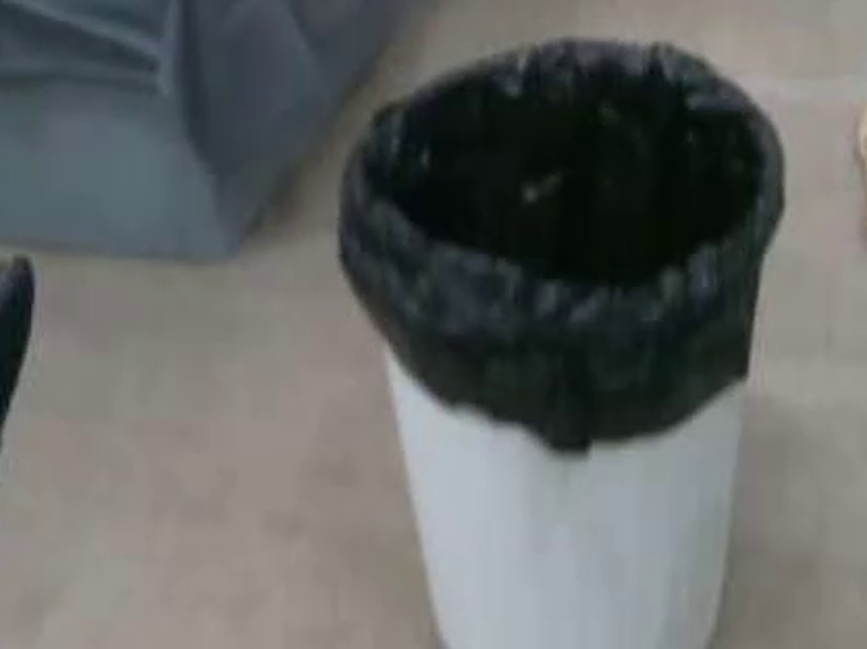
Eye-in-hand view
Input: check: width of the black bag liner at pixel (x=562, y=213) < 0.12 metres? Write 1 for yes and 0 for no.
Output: 0
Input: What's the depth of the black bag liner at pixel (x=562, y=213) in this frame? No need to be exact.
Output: About 69 centimetres.
